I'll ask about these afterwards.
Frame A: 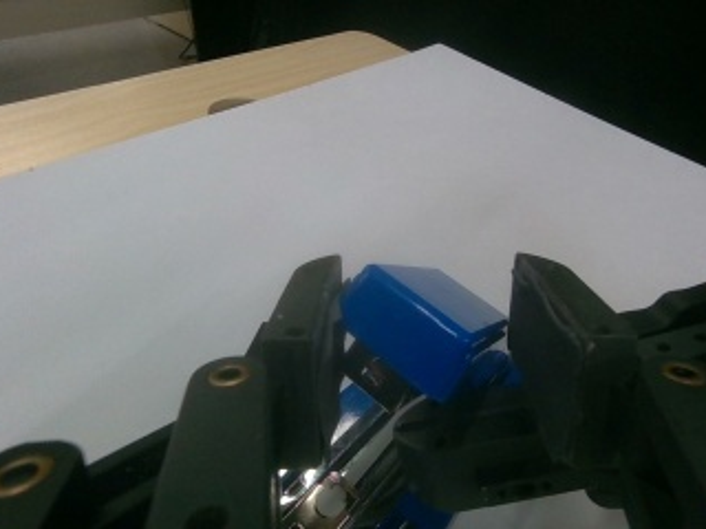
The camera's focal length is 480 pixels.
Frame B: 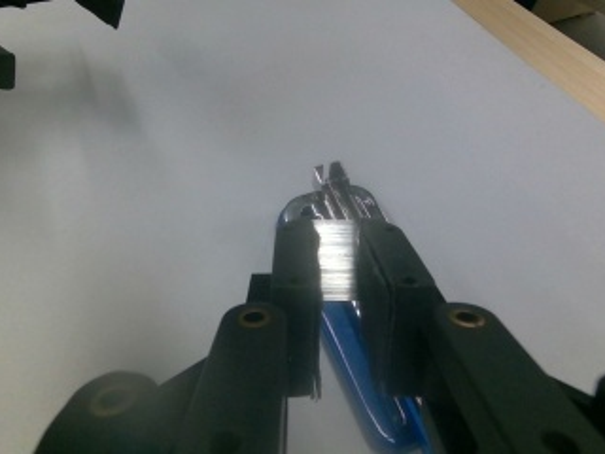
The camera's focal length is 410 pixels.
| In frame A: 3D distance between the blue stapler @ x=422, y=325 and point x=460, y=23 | 782mm |
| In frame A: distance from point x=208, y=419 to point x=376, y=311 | 41mm |
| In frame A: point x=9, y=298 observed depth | 189mm |
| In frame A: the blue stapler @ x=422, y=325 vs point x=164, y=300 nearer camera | the blue stapler @ x=422, y=325 |
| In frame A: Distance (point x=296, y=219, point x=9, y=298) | 125mm |
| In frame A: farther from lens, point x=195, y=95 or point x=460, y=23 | point x=460, y=23 |
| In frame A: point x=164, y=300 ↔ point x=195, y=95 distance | 224mm |
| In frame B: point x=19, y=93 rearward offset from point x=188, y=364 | 127mm |
